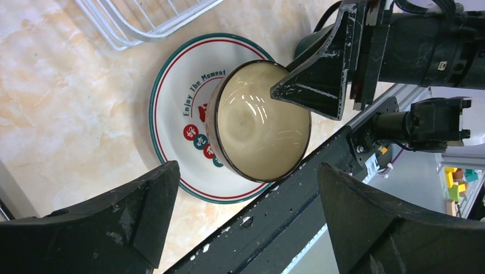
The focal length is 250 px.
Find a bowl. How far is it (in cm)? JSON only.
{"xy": [258, 127], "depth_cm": 31.8}
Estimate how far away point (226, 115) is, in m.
0.298
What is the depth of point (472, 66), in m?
0.178
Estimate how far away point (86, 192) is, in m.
0.228
